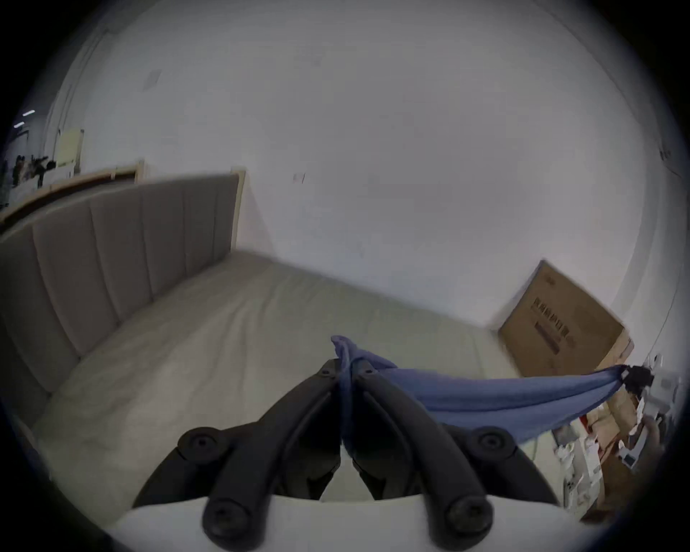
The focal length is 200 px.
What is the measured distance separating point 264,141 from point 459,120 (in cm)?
81.3

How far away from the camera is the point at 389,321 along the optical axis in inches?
29.57

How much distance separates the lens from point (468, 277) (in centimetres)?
85.1

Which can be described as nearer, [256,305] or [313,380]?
[313,380]

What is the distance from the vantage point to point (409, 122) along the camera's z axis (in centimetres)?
61.7

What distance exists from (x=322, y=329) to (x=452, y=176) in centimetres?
75.6

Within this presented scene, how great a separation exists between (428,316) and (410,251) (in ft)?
1.013

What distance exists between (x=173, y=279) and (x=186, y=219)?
8.12 inches

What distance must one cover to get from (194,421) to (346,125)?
993 mm

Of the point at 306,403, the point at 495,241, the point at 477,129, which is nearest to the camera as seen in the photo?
the point at 306,403

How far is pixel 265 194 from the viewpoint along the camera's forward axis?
809mm

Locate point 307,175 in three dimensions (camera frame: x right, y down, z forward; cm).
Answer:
(-15.6, -41.3, 75.9)

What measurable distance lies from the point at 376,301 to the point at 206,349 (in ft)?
2.171

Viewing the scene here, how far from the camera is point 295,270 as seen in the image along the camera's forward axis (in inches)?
34.93

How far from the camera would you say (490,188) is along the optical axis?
670 mm

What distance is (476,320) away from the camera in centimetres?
93.7

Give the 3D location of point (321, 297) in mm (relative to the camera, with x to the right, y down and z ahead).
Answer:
(-88, 77, 764)

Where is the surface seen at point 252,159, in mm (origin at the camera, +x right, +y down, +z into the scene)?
(-408, -515, 745)

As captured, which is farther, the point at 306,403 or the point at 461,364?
the point at 461,364

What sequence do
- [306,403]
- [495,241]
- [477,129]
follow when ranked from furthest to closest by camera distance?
[495,241], [477,129], [306,403]

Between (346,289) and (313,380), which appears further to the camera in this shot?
(346,289)

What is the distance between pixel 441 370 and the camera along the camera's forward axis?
58.1 cm

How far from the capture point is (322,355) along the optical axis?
1.695ft
